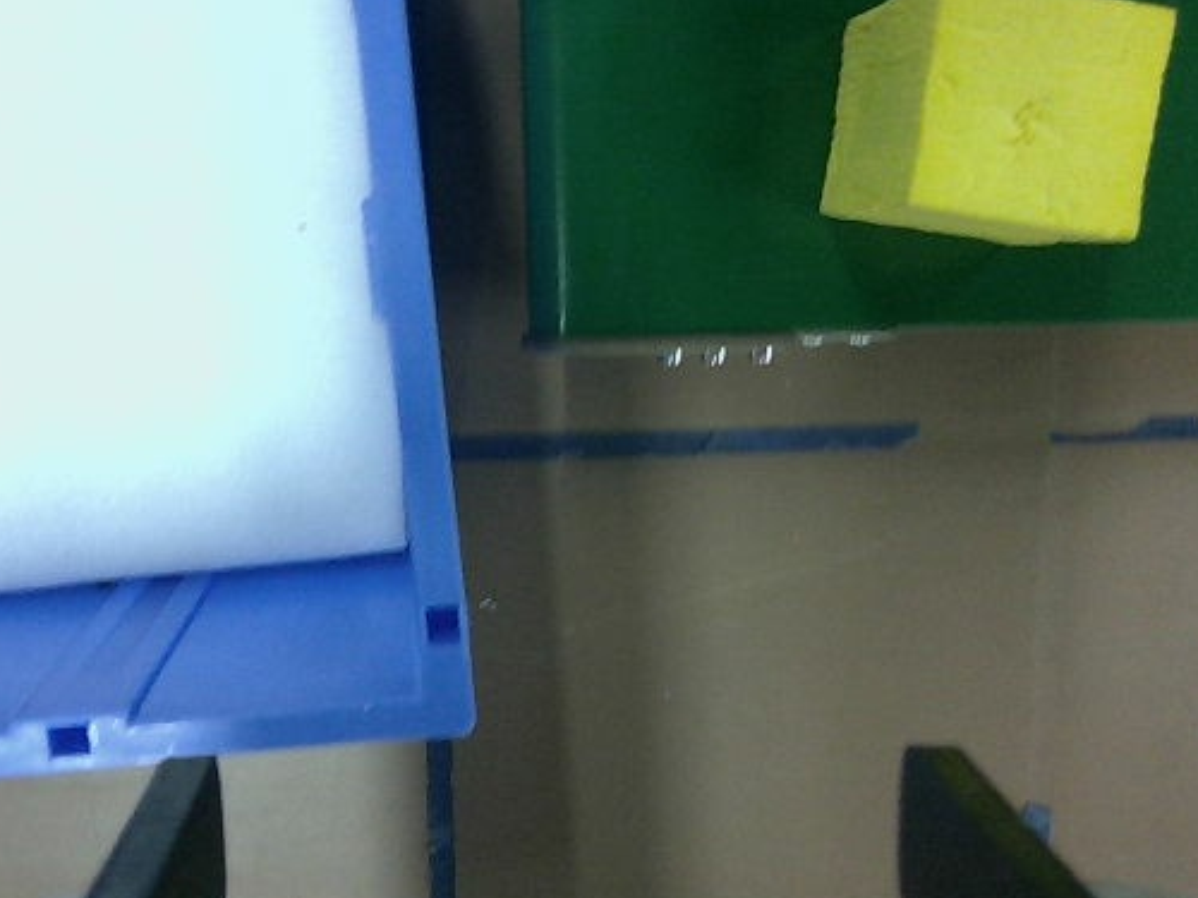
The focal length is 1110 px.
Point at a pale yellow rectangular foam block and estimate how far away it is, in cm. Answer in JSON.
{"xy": [1000, 96], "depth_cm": 27.7}
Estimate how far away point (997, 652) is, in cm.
43.0
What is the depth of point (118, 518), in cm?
37.3
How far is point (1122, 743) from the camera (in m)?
0.437
